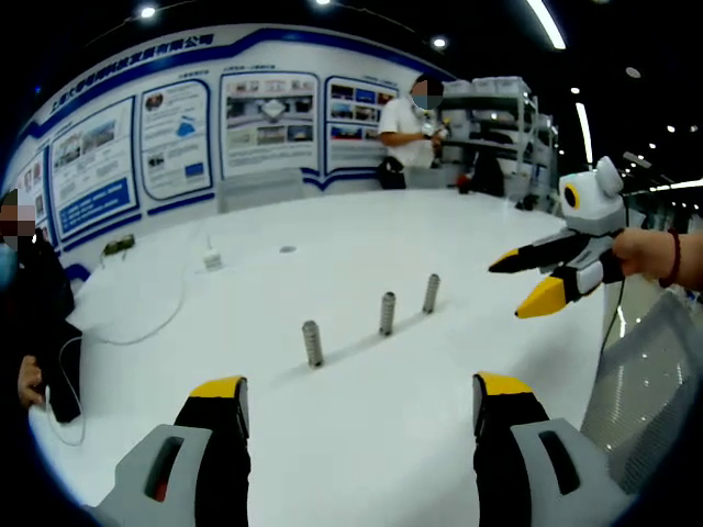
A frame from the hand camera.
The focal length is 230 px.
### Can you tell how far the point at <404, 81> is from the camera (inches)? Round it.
86 in

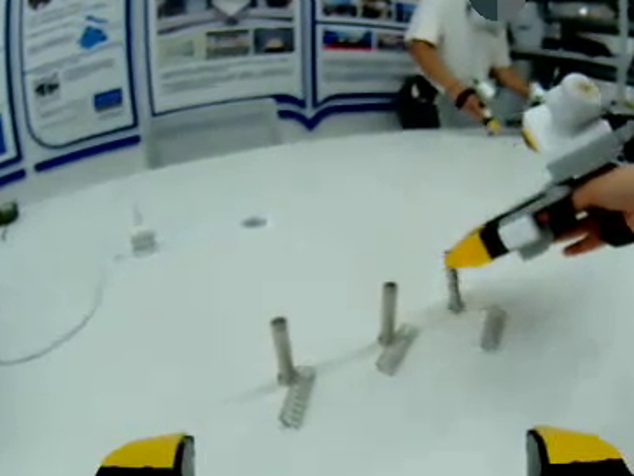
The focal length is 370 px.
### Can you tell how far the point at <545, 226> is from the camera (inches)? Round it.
10 in

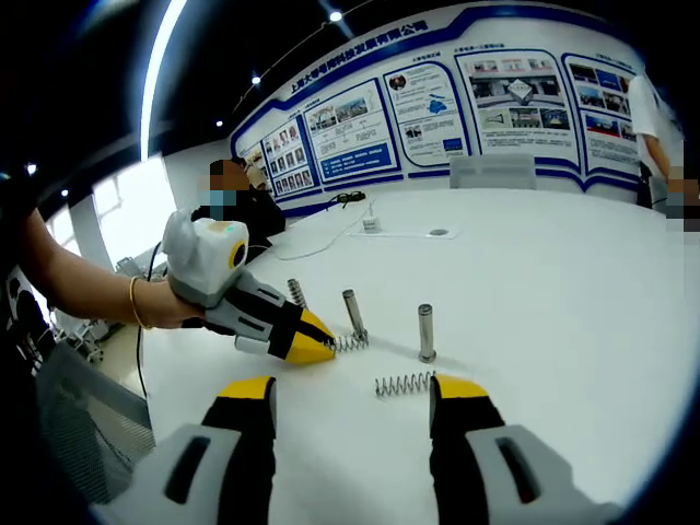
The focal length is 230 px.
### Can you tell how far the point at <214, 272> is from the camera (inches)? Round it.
6 in

